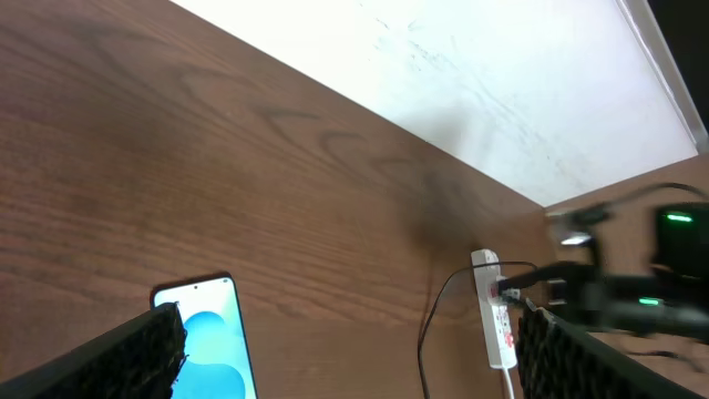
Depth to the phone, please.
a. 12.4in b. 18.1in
a. 12.4in
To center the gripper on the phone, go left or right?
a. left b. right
a. left
